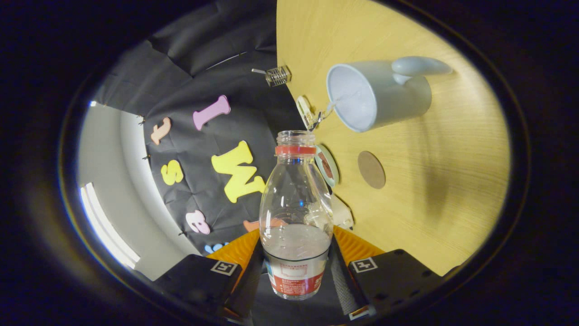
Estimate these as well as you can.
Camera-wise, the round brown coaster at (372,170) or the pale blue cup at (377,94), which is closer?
pale blue cup

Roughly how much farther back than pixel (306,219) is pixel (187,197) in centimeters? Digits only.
68.4

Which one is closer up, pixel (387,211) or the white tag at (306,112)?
pixel (387,211)

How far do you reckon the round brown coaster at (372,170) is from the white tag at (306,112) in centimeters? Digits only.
34.4

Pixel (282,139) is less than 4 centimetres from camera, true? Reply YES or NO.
NO.

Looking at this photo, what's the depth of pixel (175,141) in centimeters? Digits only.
75.4

